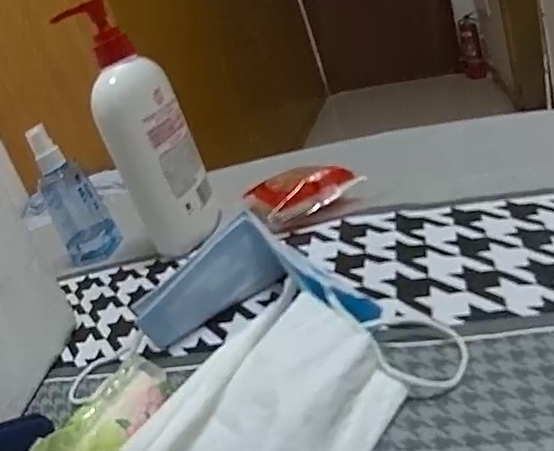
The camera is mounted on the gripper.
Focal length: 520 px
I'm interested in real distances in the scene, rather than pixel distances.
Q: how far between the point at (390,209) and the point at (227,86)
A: ~1.771 m
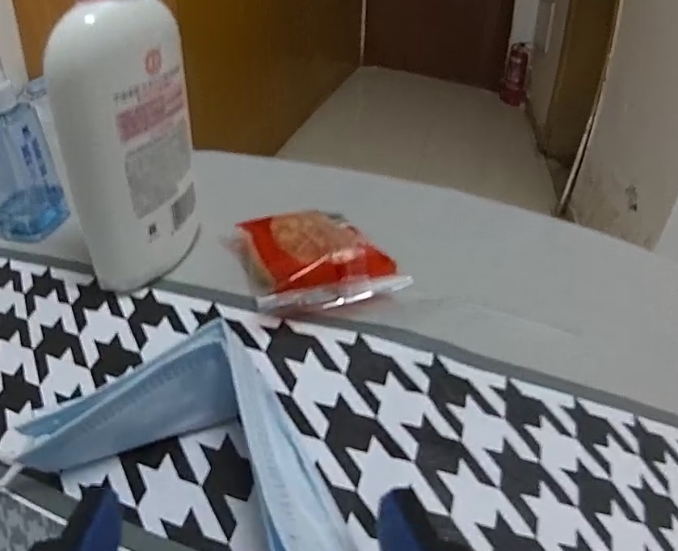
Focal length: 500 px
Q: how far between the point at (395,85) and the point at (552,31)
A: ~1.126 m
